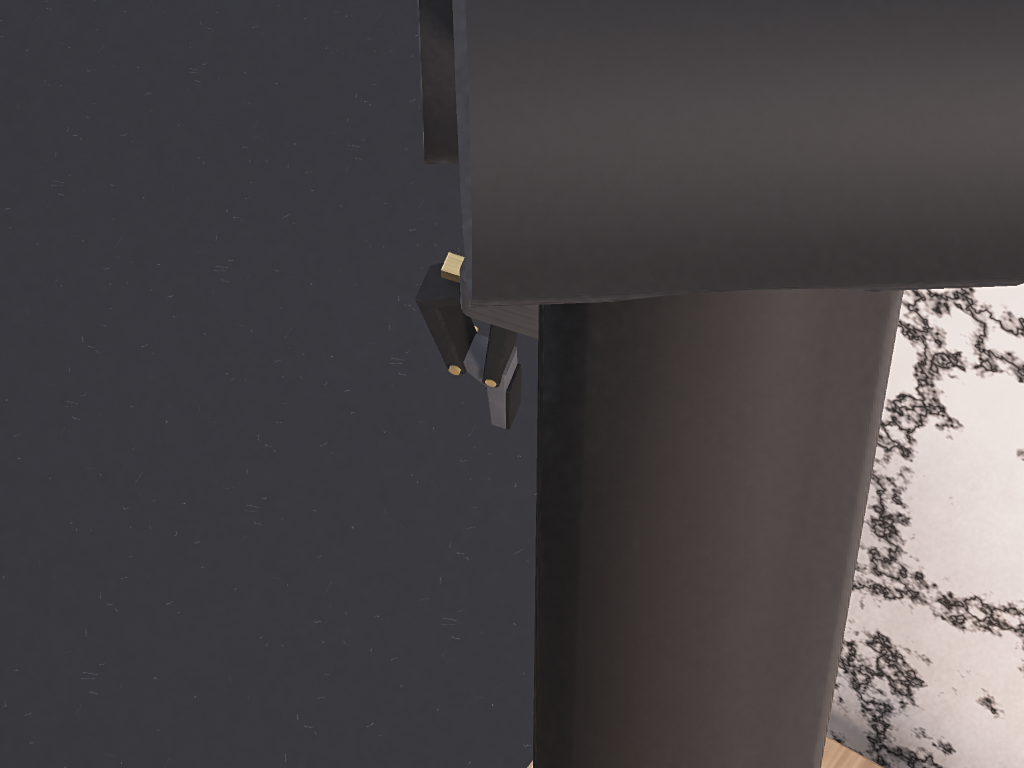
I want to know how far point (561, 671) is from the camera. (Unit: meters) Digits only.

0.43

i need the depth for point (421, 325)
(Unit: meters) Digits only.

2.26

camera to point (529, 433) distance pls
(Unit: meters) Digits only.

2.16

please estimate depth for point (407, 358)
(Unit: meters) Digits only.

2.23

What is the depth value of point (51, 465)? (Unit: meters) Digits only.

2.13

